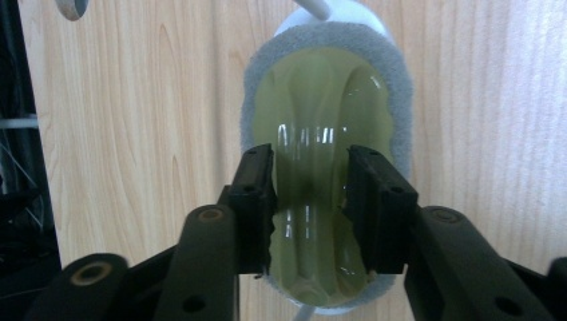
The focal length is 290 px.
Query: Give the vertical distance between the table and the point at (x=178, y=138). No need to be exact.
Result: 0cm
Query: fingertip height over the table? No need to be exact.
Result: 6cm
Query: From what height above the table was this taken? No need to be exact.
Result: 17cm
